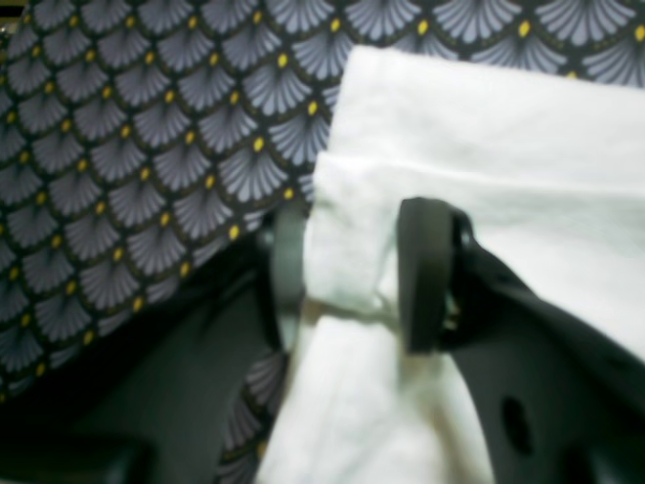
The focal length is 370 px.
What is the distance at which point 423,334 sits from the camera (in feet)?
0.288

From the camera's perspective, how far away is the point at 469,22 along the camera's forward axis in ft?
0.473

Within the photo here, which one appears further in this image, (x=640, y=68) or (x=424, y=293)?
(x=640, y=68)

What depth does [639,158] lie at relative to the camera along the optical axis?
0.105m

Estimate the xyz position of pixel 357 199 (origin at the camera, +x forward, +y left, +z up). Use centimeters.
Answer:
(12.3, -1.2, 1.4)

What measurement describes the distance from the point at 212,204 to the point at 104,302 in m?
0.070

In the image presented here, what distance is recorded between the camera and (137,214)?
18.0 centimetres

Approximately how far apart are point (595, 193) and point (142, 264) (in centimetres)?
18.2

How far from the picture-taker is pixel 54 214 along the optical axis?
197 mm

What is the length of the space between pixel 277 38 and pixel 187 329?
0.150 meters

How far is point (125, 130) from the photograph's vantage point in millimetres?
192

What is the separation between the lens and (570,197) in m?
0.110

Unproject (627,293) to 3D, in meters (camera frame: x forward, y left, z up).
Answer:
(0.104, -0.095, -0.016)

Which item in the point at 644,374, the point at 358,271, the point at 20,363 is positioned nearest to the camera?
the point at 644,374

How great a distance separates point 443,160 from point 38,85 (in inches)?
8.90

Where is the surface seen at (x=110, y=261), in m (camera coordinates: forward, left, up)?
(0.181, 0.099, -0.009)

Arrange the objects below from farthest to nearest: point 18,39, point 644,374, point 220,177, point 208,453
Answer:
point 18,39 > point 220,177 > point 208,453 > point 644,374

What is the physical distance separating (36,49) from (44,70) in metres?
0.018

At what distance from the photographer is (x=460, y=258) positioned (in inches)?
3.23

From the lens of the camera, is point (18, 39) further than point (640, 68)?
Yes

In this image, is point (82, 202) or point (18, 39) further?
point (18, 39)

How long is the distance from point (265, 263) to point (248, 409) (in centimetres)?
8.7

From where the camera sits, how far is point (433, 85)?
0.417 feet
